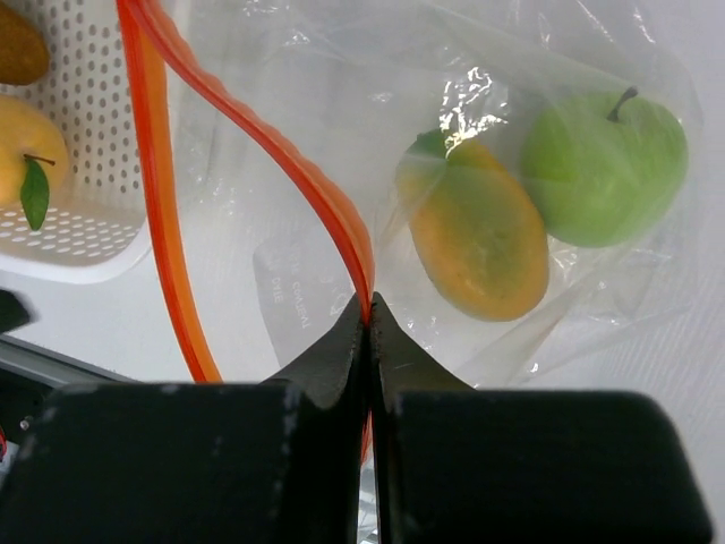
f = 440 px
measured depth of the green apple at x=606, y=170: 25.9 cm
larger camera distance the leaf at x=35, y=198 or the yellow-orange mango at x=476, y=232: the leaf
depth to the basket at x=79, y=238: 32.8 cm
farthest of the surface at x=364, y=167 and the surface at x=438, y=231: the surface at x=364, y=167
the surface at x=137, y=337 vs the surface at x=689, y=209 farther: the surface at x=137, y=337
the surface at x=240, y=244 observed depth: 34.8 cm
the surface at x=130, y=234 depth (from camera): 34.3 cm
